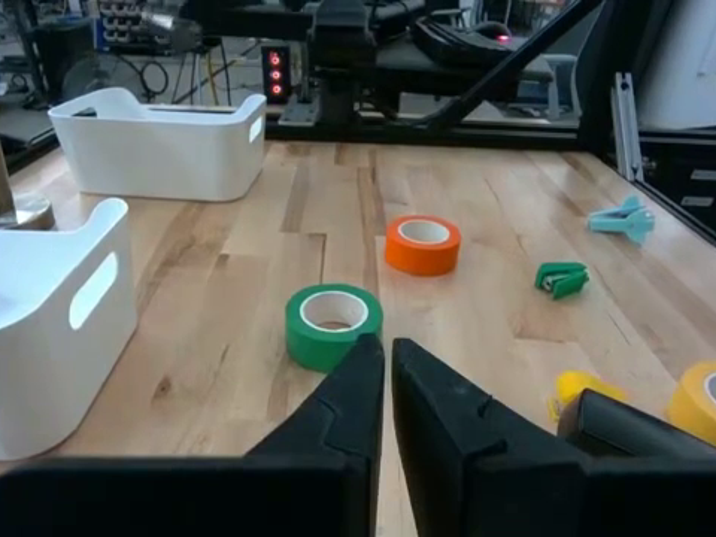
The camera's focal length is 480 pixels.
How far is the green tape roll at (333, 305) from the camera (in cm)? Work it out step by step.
Real size ≈ 6.5 cm
Opposite edges: (287, 349), (369, 292)
Size in the image = √((369 - 287)² + (349 - 292)²) = 100 px
Depth = focal length × real size / size in the image = 480 × 6.5 / 100 = 31.2 cm
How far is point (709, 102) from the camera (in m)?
2.940
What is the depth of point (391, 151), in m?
0.659
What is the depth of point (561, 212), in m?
0.508
